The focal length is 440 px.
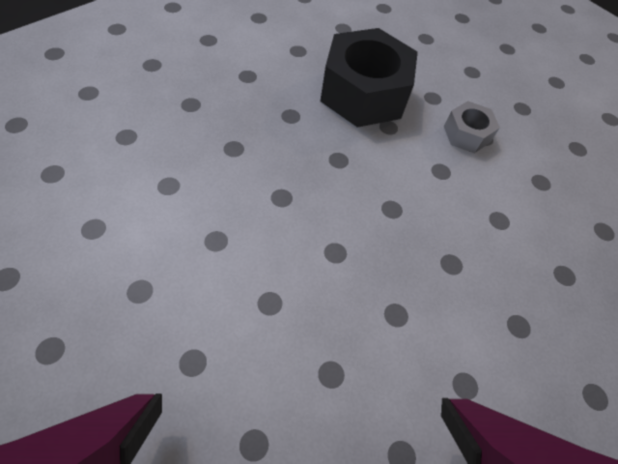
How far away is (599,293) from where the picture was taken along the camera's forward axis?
14.1 cm

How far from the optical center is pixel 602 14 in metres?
0.221

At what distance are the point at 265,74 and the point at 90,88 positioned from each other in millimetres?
65

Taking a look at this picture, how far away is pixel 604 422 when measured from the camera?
0.121m

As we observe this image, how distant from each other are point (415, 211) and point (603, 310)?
65 millimetres

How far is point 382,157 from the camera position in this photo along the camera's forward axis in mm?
161

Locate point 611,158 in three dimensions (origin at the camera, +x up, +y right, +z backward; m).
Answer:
(0.029, 0.117, -0.172)

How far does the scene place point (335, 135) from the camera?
0.164 metres

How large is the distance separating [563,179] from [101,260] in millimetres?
161

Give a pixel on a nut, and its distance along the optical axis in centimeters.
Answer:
[474,120], 17.0 centimeters

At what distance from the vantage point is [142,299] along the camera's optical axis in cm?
12.6

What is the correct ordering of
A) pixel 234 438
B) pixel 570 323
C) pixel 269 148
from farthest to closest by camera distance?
1. pixel 269 148
2. pixel 570 323
3. pixel 234 438

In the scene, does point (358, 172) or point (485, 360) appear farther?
point (358, 172)

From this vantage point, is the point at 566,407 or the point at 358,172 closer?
the point at 566,407

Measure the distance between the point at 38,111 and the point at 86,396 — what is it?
103 millimetres

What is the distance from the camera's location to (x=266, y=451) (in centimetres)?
11.0

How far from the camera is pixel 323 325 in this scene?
0.127 m

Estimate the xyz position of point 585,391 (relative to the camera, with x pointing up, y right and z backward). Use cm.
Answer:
(-4.5, 7.8, -12.5)
